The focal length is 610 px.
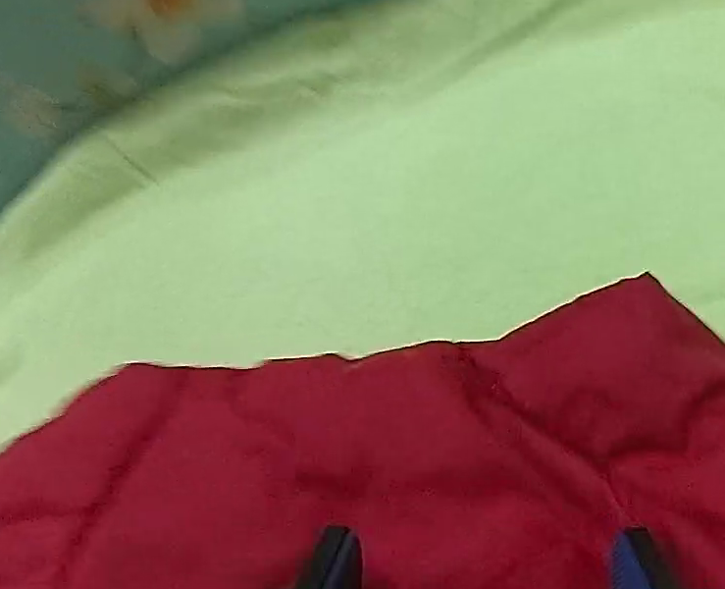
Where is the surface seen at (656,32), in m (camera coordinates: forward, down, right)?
(0.279, -0.148, 0.149)

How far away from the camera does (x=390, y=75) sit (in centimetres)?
35.9

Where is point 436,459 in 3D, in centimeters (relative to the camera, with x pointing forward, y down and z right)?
(14.0, 3.9, 1.7)

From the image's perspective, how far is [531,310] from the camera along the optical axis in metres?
0.23

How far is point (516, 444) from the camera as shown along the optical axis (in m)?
0.14

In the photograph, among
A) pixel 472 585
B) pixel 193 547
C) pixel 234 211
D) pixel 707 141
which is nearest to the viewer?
pixel 472 585

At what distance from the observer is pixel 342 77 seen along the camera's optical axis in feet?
1.22

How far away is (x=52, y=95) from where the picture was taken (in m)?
0.41

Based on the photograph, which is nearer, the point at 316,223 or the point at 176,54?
the point at 316,223

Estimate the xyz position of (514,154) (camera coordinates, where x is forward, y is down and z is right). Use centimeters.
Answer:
(28.2, -6.9, 7.1)

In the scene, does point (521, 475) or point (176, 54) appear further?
point (176, 54)

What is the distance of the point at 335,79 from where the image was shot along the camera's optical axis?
0.37m

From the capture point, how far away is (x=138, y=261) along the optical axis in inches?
15.04

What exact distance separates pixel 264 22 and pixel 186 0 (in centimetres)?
5.6

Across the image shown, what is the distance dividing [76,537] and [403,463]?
102 millimetres

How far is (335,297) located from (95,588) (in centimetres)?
17.3

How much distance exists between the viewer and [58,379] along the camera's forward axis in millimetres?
366

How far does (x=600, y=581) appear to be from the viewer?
4.35 inches

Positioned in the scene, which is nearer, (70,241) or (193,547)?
(193,547)

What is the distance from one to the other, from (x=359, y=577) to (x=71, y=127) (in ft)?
1.46

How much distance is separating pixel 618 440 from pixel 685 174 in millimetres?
147

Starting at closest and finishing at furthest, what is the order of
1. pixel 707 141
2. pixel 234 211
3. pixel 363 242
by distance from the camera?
pixel 707 141, pixel 363 242, pixel 234 211
